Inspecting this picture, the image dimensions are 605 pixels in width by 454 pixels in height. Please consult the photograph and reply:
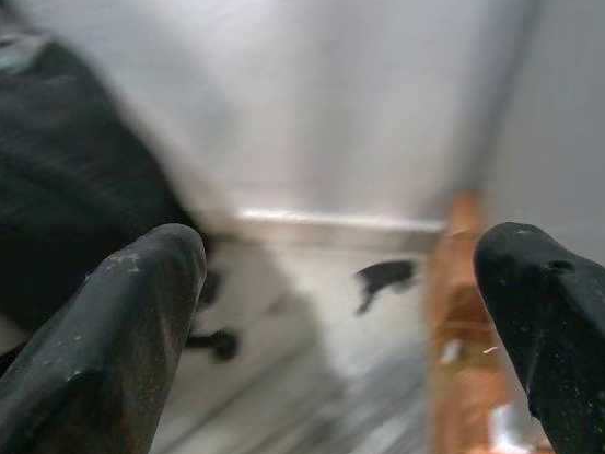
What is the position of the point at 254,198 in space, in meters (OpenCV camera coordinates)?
(-0.092, -0.054, 0.862)

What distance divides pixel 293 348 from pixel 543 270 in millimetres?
774

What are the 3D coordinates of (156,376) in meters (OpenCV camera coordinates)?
(-0.025, 0.026, 0.077)

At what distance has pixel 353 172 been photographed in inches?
31.04

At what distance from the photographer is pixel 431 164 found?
0.765 m

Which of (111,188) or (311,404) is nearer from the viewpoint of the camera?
(111,188)

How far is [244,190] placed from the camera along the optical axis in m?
0.849

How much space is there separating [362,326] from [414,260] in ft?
0.583

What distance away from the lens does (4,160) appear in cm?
34.2

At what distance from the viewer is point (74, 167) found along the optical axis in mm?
378

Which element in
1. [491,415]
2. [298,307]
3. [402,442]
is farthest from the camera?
[298,307]

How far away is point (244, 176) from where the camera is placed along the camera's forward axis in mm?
822

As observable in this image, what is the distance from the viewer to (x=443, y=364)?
0.710 m

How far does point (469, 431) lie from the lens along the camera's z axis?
0.531 m

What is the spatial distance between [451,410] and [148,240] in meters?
0.613

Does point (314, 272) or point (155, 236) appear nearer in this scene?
point (155, 236)

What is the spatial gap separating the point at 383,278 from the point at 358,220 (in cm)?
12.6

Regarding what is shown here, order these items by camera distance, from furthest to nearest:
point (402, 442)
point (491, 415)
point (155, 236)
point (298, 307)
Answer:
point (298, 307) → point (402, 442) → point (491, 415) → point (155, 236)

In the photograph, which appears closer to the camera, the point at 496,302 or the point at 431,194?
the point at 496,302

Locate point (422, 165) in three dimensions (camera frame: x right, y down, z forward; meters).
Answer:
(0.210, -0.106, 0.767)

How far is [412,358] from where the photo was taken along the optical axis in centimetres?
78.8

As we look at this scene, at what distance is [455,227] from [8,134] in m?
0.628

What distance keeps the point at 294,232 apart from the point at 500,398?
0.498 m
